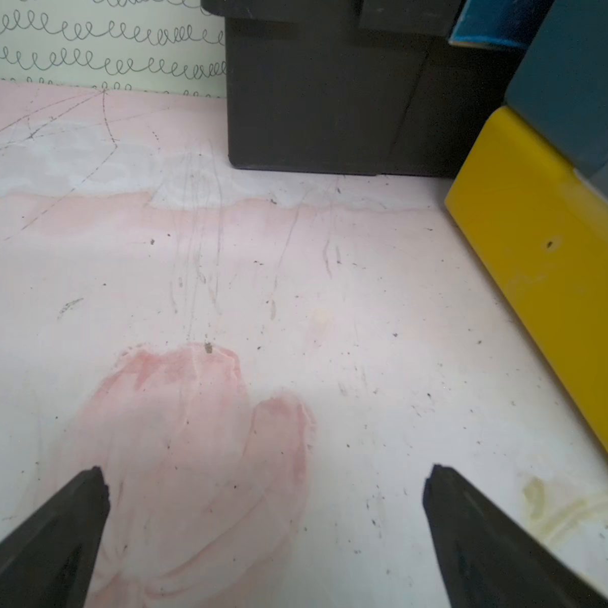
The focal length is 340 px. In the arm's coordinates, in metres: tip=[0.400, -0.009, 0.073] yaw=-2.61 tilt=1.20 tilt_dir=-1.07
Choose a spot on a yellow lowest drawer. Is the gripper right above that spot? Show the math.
Yellow lowest drawer: pixel (602, 315)
Going straight down, the gripper lands at: (258, 530)
Error right in the image ≈ 0.165 m
Error up in the image ≈ 0.077 m
Image right, in the arm's axes = (cos(yaw), sin(yaw)) = (cos(-2.61), sin(-2.61)) = (-0.862, -0.507)
Image up, in the arm's axes = (-sin(yaw), cos(yaw)) = (0.507, -0.862)
Move = error right × image right + error up × image up = 0.165 × (-0.862, -0.507) + 0.077 × (0.507, -0.862) = (-0.103, -0.150) m
New position = tip + move = (0.400, -0.009) + (-0.103, -0.150) = (0.297, -0.159) m
Distance to move = √((-0.103)² + (-0.150)²) = 0.182 m
Lined up (within 0.02 m)? 0.182 ≥ 0.02, so no
